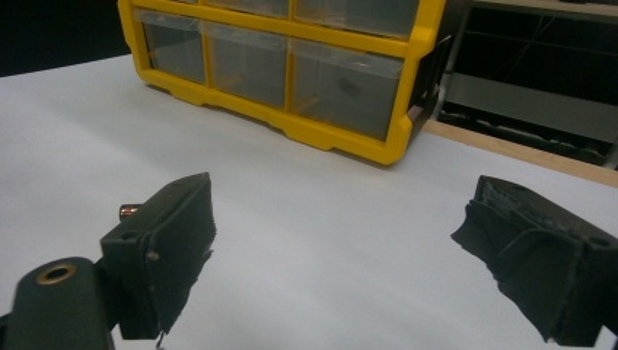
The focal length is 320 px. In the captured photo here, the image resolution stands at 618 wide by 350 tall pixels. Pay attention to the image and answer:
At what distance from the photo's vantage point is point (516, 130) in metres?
1.570

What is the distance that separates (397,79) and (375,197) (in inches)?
4.11

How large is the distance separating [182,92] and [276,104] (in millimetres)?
143

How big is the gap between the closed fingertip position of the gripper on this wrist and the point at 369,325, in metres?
0.106

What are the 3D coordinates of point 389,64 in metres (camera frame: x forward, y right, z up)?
(0.267, 0.070, 0.094)

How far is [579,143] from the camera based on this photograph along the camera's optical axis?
58.14 inches

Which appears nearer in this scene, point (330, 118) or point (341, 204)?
point (341, 204)

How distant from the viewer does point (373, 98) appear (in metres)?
0.297

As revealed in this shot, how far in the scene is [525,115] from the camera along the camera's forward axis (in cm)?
145.5

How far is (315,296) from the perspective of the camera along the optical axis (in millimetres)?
193

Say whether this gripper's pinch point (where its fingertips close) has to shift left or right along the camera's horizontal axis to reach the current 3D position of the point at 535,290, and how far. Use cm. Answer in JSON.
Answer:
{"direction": "right", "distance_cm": 4.0}

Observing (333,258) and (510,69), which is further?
(510,69)

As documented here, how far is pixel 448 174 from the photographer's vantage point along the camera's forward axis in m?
0.318

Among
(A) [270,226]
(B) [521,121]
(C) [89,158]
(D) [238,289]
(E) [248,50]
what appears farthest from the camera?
(B) [521,121]

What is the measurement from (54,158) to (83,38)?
0.506 metres

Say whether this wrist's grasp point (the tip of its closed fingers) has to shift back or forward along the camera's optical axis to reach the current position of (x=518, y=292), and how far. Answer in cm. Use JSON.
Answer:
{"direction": "back", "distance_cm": 4.0}

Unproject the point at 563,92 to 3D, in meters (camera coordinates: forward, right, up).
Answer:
(1.348, 1.099, 0.357)

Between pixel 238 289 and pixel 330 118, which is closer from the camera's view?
pixel 238 289

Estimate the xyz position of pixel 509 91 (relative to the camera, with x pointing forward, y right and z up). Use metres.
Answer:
(1.446, 0.929, 0.389)

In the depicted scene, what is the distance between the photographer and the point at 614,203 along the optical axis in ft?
0.966

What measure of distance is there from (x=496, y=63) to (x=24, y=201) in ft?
5.534

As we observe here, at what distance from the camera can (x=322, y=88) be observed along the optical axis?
0.321 metres

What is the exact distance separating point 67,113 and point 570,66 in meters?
1.695

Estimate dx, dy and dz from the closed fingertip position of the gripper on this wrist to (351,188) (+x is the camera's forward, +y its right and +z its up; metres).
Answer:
(0.175, 0.031, -0.004)

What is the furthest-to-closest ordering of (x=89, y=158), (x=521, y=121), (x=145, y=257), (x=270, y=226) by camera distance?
(x=521, y=121), (x=89, y=158), (x=270, y=226), (x=145, y=257)

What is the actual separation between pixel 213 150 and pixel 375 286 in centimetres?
21.0

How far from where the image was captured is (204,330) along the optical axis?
171 mm
